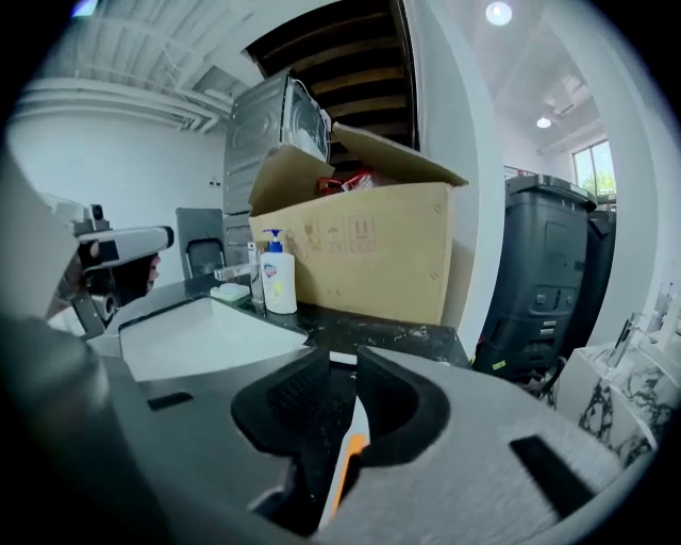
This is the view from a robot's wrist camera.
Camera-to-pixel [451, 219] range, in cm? 24.5cm
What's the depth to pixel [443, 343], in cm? 26.0cm
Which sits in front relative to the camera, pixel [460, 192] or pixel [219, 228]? pixel [460, 192]
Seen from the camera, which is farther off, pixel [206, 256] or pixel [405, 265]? pixel [206, 256]
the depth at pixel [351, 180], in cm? 54.7cm
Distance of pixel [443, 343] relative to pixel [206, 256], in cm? 245.1cm
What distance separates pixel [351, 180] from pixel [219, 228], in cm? 218.2cm
